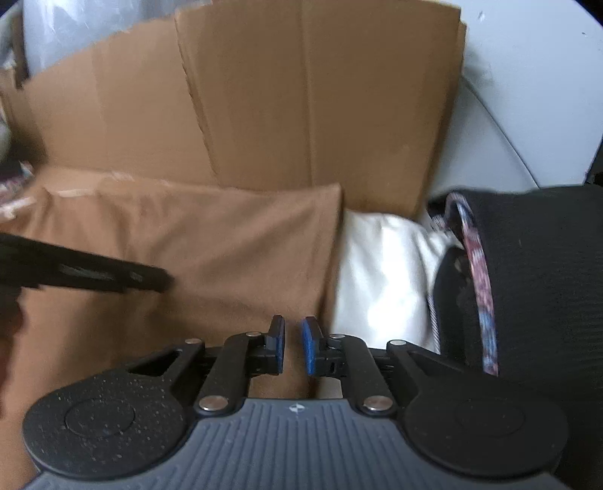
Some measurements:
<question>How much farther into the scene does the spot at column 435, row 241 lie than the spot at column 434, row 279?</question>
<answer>0.04 m</answer>
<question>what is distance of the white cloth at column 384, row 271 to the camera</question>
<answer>0.21 m</answer>
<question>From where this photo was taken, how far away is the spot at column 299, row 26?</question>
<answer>0.16 m</answer>
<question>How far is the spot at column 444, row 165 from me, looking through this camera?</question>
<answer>0.24 m</answer>
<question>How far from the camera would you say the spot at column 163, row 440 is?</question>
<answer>0.04 m</answer>
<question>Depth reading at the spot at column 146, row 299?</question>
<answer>0.19 m</answer>
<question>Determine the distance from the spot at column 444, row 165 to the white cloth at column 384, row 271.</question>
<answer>0.13 m</answer>
